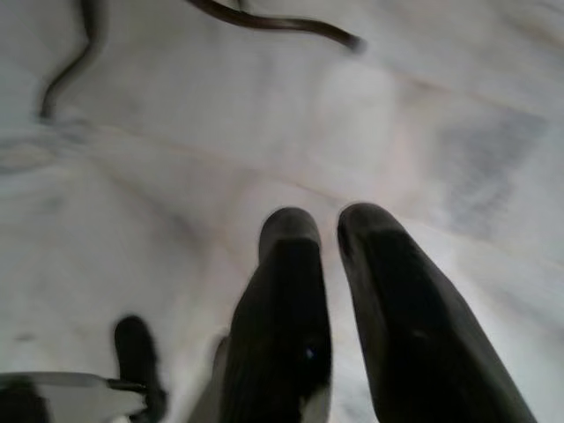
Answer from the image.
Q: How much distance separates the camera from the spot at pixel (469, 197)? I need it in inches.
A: Approximately 25.1 in
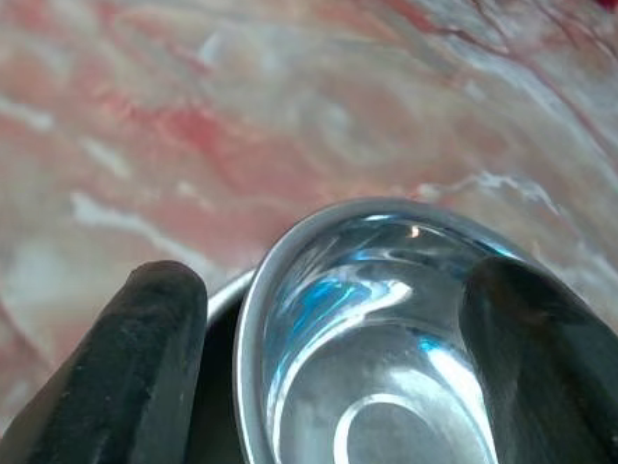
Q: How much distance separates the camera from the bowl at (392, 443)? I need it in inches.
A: Approximately 6.6 in
